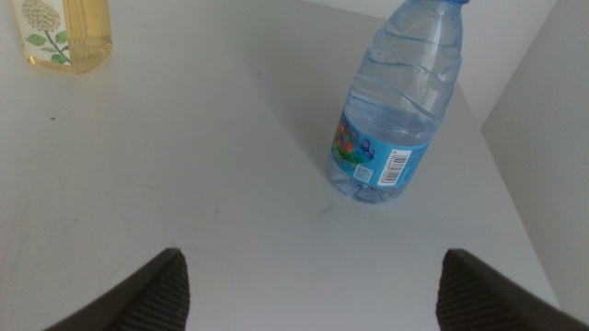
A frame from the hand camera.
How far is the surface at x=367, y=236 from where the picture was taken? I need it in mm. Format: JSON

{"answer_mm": 287}

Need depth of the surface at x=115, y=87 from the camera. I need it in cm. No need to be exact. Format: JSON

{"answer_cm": 35}

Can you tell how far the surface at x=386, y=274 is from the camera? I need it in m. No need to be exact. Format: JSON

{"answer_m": 0.27}

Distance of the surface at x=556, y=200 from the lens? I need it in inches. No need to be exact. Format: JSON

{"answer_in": 19}

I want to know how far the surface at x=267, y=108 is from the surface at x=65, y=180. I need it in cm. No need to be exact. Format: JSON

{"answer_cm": 17}

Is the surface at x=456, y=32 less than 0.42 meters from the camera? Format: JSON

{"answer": true}

